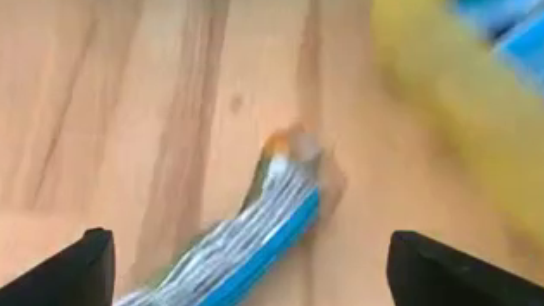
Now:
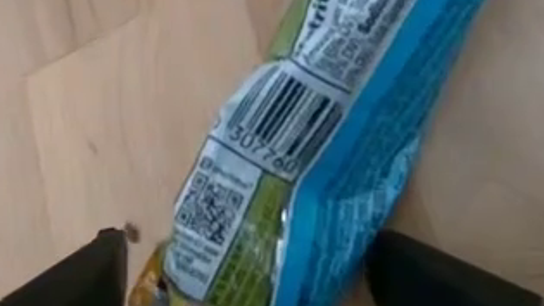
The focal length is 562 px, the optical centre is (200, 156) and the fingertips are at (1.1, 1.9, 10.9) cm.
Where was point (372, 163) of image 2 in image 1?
out of view
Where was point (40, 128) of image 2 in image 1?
out of view
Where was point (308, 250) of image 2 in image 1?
out of view
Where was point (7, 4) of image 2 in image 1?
[2, 160]
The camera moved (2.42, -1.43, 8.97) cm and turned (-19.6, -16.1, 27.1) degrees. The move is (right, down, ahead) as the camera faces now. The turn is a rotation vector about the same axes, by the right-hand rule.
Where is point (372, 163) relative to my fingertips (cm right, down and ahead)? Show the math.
Same point in image 1: out of view, so can't triangulate
Depth by eye ≈ 9.0 cm
Right of the camera = (x - centre x) * depth / focal length = (372 - 200) * 9.0 / 562 = 2.8 cm
Down from the camera = (y - centre y) * depth / focal length = (163 - 156) * 9.0 / 562 = 0.1 cm
From the fingertips = (right, down, depth) - fingertips = (2.8, 0.1, 9.0) - (1.1, 1.9, 10.9) = (1.7, -1.8, -1.9) cm
Between the fingers? no
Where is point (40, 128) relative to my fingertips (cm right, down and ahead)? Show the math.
Same point in image 1: out of view, so can't triangulate
Depth by eye ≈ 14.1 cm
Right of the camera = (x - centre x) * depth / focal length = (40 - 200) * 14.1 / 562 = -4.0 cm
Down from the camera = (y - centre y) * depth / focal length = (128 - 156) * 14.1 / 562 = -0.7 cm
From the fingertips = (right, down, depth) - fingertips = (-4.0, -0.7, 14.1) - (1.1, 1.9, 10.9) = (-5.1, -2.6, 3.2) cm
Between the fingers? no
